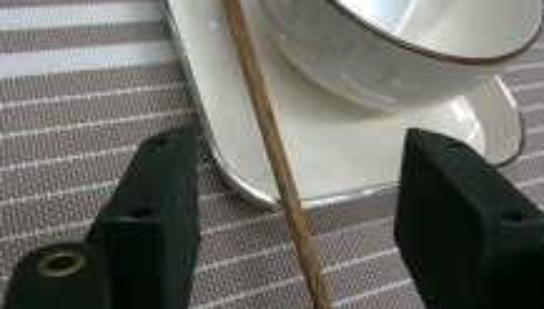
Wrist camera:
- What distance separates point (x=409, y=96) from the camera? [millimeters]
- Its depth is about 200 millimeters.
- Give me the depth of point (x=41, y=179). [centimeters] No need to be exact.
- Approximately 18 centimeters.
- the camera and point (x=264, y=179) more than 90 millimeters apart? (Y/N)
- Y
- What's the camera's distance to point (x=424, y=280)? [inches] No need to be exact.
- I'd say 4 inches.
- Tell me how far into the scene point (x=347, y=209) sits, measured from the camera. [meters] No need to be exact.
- Depth: 0.22 meters.
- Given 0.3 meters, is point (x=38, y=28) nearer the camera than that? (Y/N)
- Y
